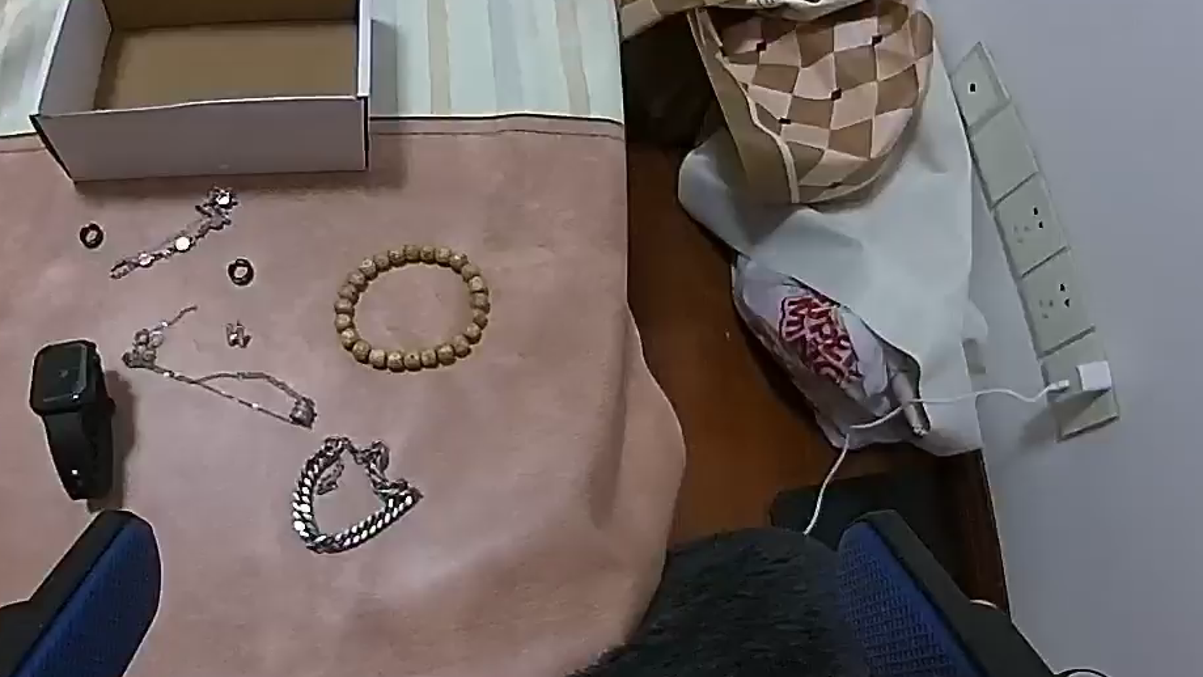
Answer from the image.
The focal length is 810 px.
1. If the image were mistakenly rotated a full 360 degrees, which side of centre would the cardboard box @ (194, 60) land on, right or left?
left
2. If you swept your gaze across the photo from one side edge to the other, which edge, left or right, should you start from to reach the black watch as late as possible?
right
